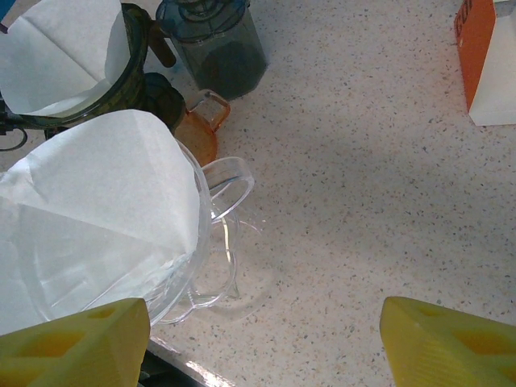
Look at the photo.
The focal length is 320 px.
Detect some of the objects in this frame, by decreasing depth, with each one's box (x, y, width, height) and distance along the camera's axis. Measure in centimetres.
dark transparent container: [156, 0, 110, 100], 31.2 cm
orange and white box: [454, 0, 62, 126], 26.2 cm
white paper coffee filter: [0, 110, 199, 225], 16.8 cm

